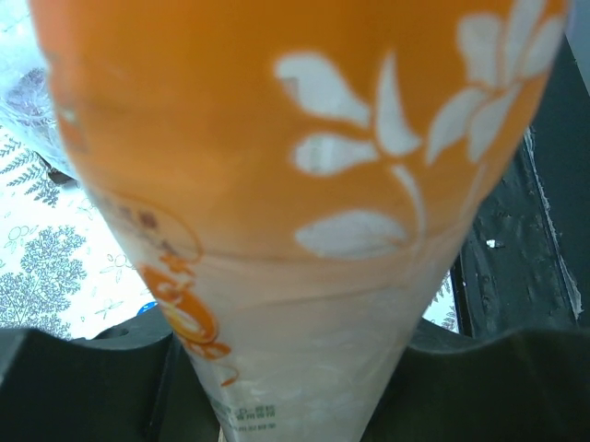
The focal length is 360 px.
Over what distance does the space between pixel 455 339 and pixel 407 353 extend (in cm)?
1.7

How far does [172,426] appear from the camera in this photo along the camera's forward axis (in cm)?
7.0

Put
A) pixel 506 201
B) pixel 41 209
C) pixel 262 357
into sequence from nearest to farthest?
pixel 262 357 → pixel 506 201 → pixel 41 209

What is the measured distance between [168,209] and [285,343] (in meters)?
0.029

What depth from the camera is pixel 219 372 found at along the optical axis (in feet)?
0.223

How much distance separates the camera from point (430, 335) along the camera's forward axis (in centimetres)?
7.5

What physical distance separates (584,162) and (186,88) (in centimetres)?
31.4

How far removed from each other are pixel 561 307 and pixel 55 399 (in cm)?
27.0

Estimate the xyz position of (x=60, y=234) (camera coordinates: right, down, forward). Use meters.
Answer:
(-0.176, 0.008, 0.277)

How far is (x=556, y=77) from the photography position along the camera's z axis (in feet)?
0.942

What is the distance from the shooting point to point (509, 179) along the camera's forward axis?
0.260 meters

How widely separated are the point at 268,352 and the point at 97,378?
26mm

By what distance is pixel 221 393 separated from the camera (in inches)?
2.87

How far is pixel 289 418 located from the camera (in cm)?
7.4

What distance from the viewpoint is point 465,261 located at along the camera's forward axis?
241 millimetres

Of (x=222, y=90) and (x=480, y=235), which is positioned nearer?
(x=222, y=90)

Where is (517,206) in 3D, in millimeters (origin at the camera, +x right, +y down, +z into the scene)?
(162, -12, 252)

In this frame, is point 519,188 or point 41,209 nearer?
point 519,188

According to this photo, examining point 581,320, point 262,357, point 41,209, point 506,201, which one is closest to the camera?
point 262,357

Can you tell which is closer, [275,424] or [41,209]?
[275,424]

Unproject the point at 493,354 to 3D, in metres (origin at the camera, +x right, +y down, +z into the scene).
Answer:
(0.023, 0.015, 0.040)

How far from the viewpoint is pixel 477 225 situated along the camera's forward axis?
251 millimetres

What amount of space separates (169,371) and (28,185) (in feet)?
1.008
